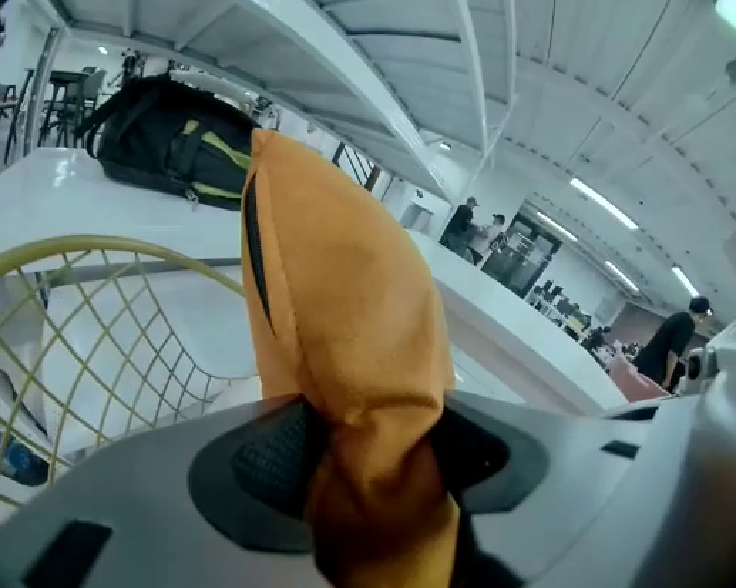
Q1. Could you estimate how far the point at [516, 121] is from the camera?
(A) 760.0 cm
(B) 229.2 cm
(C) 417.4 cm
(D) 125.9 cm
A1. B

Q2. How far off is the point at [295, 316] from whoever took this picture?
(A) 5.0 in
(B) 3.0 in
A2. B

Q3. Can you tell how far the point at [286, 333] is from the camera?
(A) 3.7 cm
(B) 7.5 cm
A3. B

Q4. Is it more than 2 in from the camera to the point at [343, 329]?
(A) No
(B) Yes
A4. B

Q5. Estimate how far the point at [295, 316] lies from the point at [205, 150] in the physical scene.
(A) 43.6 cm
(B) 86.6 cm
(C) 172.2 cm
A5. A

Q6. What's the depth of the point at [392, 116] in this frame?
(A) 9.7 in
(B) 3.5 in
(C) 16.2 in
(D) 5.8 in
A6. C

